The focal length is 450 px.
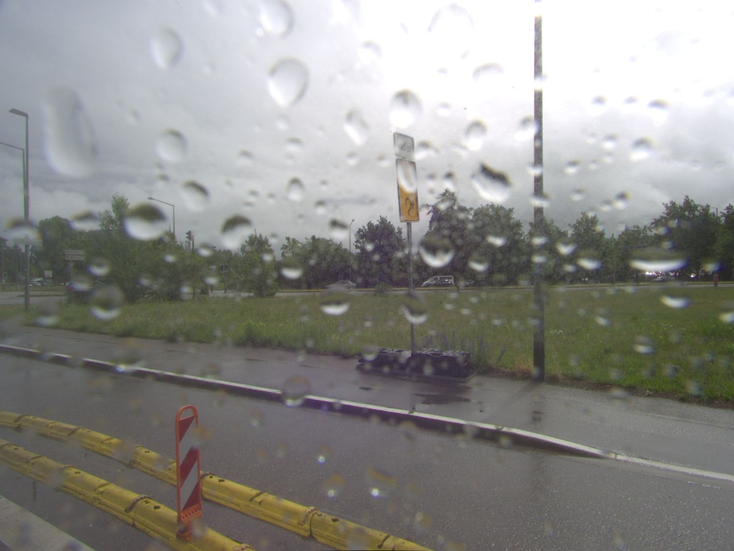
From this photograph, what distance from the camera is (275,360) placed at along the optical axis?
819 cm

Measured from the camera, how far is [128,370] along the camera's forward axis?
7.89m

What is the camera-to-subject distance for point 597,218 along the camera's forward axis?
79.1 m

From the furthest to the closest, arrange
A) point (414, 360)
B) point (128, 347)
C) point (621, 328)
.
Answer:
point (621, 328), point (128, 347), point (414, 360)

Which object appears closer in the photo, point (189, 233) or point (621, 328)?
point (621, 328)

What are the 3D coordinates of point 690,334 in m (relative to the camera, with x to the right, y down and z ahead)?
(7.59, 1.32, 10.48)

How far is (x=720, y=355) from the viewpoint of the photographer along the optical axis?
7.39 meters

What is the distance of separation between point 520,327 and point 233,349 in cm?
803

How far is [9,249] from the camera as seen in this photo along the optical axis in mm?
21494

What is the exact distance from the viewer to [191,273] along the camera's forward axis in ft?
90.9

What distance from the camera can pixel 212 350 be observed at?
927cm

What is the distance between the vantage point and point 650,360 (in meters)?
6.90

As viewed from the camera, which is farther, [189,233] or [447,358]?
[189,233]

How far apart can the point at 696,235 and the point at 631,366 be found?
184 feet

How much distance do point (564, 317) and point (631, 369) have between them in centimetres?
1070

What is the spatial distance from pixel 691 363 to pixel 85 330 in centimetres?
1450

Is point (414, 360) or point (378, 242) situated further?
point (378, 242)

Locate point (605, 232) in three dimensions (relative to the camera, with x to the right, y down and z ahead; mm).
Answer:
(42273, -7295, 79701)

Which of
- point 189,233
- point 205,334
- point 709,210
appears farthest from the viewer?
point 709,210

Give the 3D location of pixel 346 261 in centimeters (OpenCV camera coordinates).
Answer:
(-349, -230, 7480)

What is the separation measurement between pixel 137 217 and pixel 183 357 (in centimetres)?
2152

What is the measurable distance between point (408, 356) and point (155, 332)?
25.5 ft

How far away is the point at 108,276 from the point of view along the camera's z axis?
24480 millimetres
